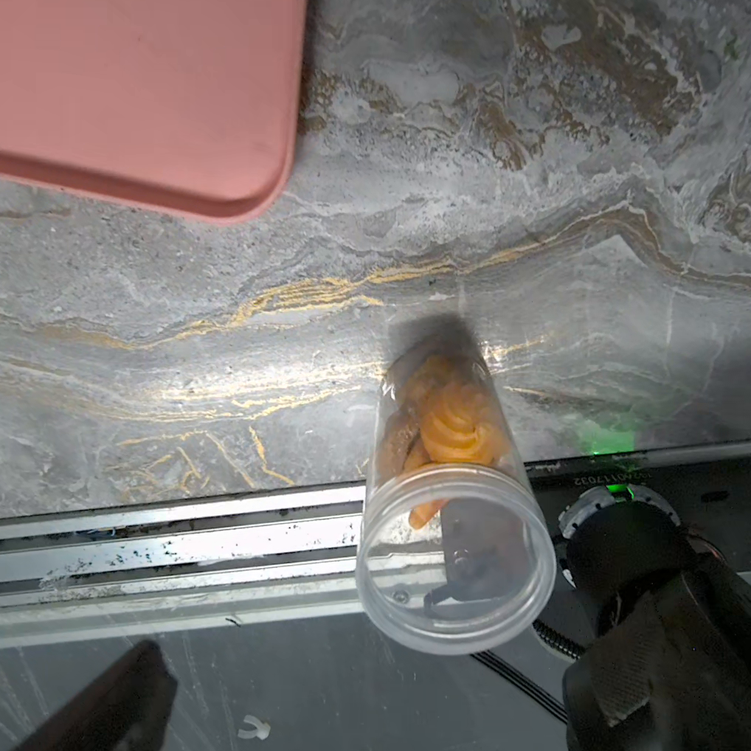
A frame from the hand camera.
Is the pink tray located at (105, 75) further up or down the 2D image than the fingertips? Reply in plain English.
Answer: In the 2D image, the pink tray located at (105, 75) appears further up.
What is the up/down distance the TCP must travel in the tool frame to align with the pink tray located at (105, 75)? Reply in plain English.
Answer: I'd say 4.1 in up.
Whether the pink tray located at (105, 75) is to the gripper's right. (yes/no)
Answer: No.
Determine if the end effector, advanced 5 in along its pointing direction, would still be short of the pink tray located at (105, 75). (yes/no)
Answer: Yes.
